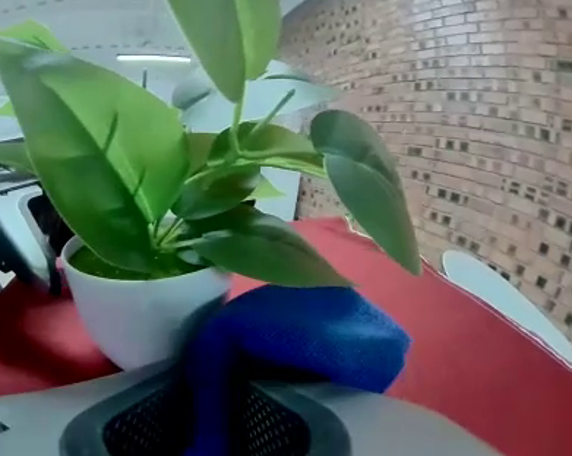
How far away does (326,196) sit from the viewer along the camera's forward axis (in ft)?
6.423

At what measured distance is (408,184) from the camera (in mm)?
1352

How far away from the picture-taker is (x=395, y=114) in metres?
1.379

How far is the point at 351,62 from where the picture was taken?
1589 millimetres

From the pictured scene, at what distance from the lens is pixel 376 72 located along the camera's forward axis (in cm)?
143.8

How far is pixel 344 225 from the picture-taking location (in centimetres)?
56.1

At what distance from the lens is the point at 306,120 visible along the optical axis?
2110 mm
